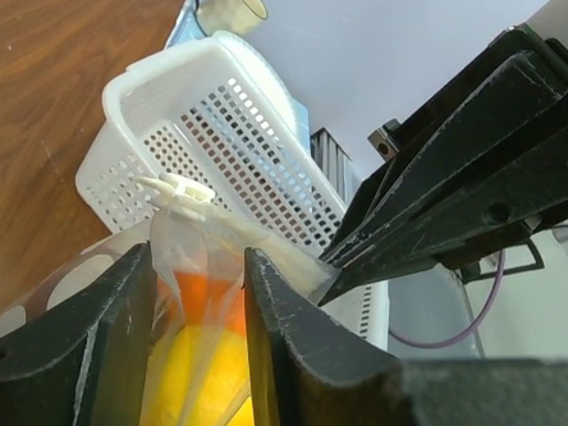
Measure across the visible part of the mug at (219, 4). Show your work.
Physical span ≈ 11.3 cm
Edge pixels: (195, 4), (264, 4)
Span in the image = 264 − 195 = 69 px
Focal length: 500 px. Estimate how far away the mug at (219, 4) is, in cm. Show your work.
Distance from the camera = focal length × physical span ÷ span in the image = 500 × 11.3 ÷ 69 = 81.9 cm
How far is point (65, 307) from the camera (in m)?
0.09
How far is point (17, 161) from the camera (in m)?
0.40
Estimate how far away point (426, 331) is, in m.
0.91
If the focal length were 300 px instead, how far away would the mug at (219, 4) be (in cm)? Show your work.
Distance from the camera = focal length × physical span ÷ span in the image = 300 × 11.3 ÷ 69 = 49.1 cm
